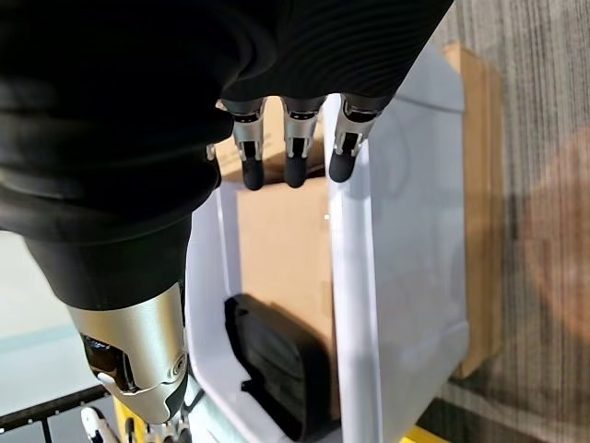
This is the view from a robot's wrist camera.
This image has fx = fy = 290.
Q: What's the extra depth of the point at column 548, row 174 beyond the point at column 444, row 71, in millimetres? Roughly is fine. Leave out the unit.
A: 117
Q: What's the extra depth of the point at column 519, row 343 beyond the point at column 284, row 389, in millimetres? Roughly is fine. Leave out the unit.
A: 125
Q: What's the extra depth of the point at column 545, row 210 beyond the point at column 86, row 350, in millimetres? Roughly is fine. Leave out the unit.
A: 393
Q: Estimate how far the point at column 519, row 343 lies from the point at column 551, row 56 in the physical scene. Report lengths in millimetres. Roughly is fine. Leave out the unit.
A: 472
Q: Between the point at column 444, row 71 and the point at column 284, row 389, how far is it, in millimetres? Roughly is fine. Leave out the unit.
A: 442
